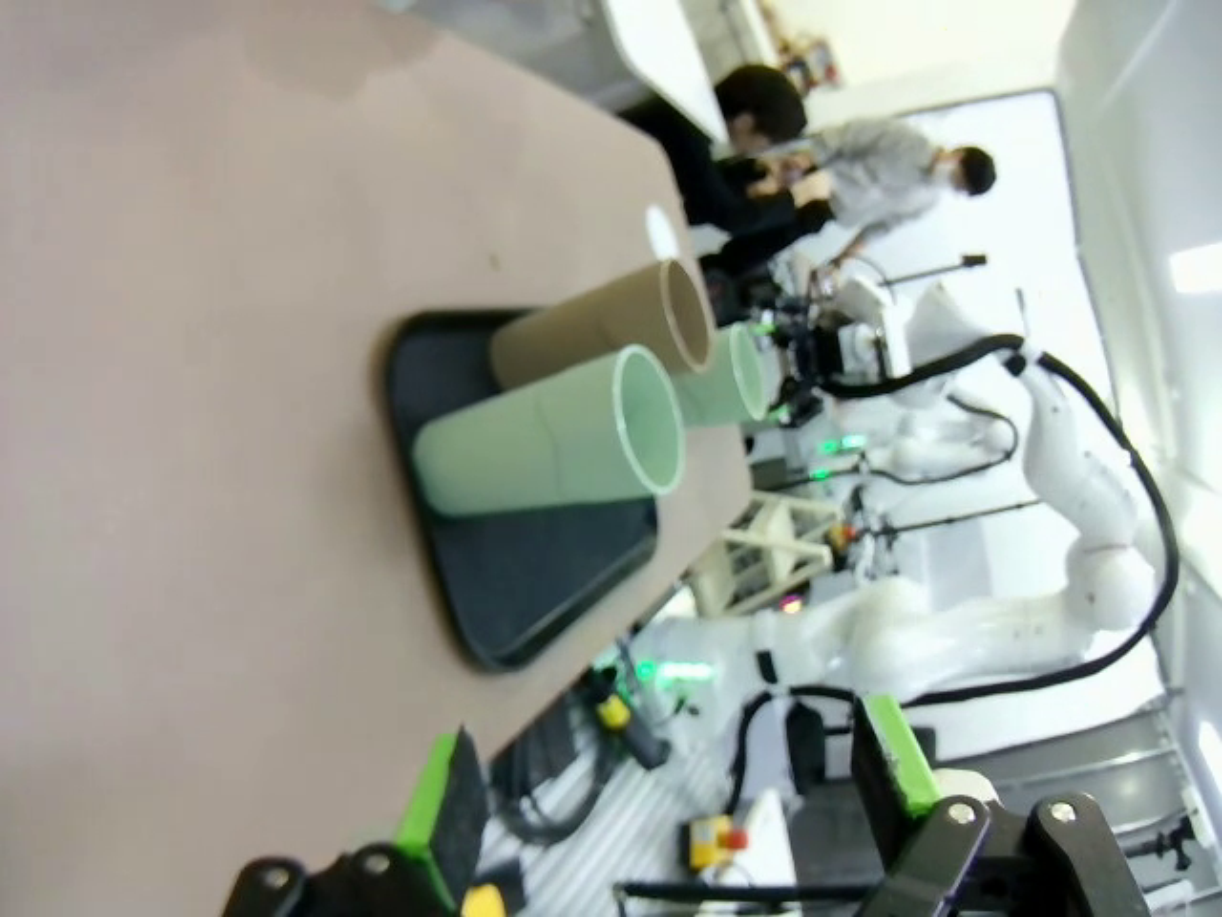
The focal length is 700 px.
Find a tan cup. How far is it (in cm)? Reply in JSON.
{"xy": [655, 306], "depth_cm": 46.7}
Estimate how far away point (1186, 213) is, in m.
2.043
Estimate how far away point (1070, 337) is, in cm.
284.6
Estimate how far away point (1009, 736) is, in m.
2.778
